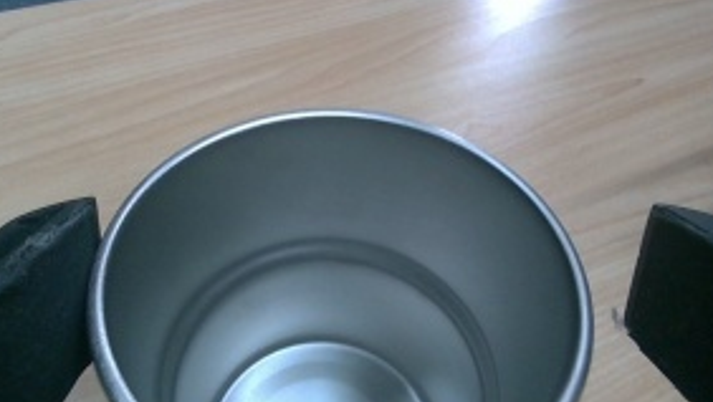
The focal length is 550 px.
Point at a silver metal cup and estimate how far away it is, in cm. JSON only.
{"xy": [340, 309], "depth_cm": 13.3}
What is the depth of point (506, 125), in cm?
24.9
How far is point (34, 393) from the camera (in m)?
0.07
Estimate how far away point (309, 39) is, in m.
0.30
